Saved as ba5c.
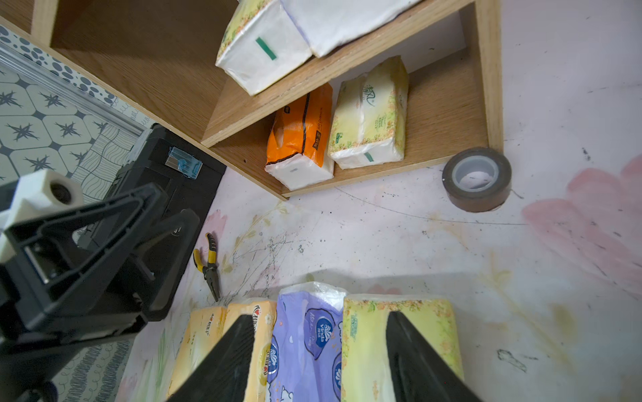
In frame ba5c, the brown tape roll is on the right.
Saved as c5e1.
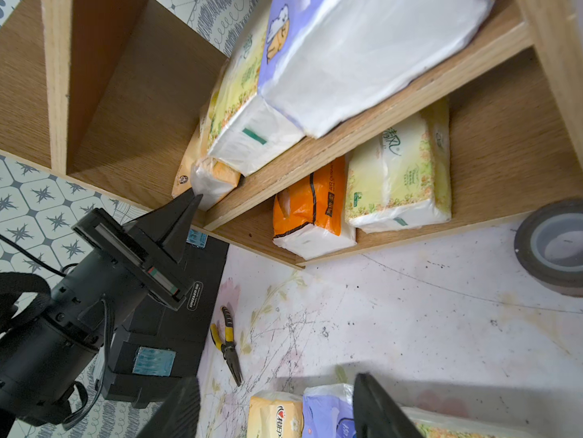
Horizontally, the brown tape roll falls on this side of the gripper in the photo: right
